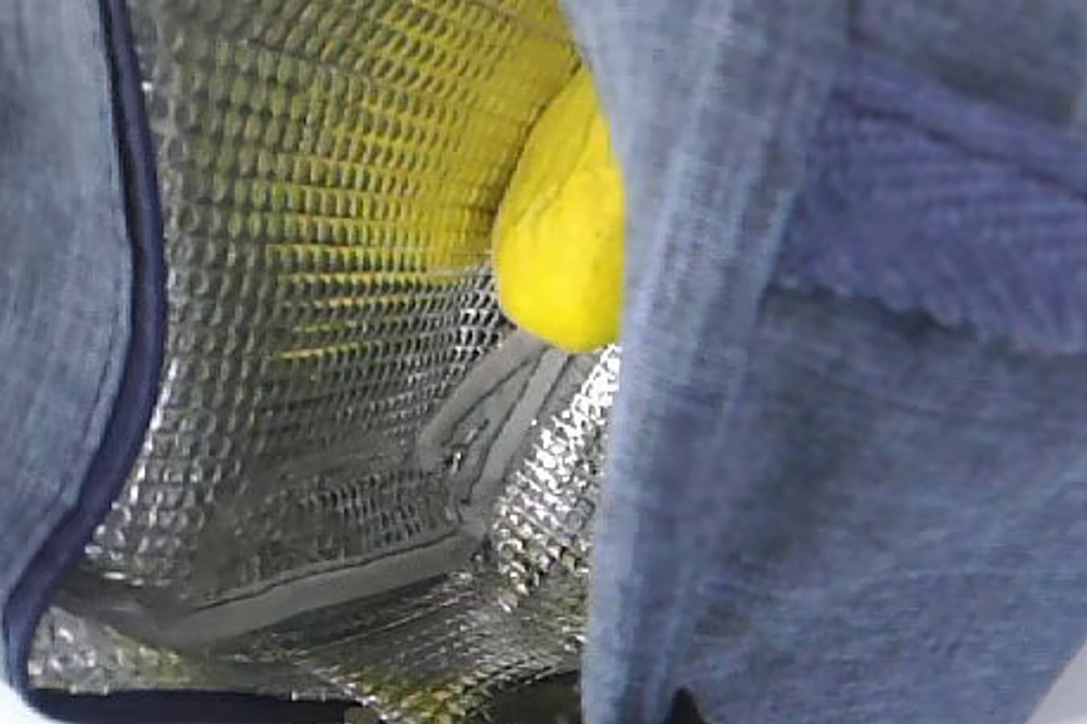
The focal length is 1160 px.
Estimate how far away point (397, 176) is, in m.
0.232
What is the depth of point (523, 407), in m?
0.303
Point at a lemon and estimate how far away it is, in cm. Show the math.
Location: (558, 231)
Edges: (558, 93), (558, 345)
Span in the image = 345 - 93 = 252 px
Physical span ≈ 5.4 cm
Distance = focal length · physical span / span in the image = 1160 · 5.4 / 252 = 24.9 cm
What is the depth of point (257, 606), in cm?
23.6
